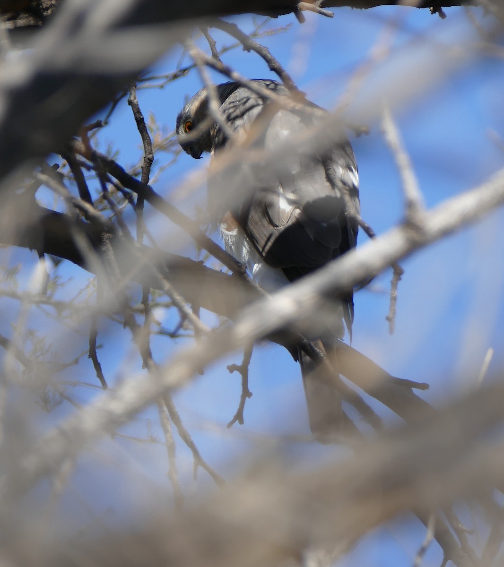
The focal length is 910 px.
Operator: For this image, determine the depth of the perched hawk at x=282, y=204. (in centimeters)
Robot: 93.0
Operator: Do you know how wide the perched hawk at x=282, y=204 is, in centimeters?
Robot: 14.7
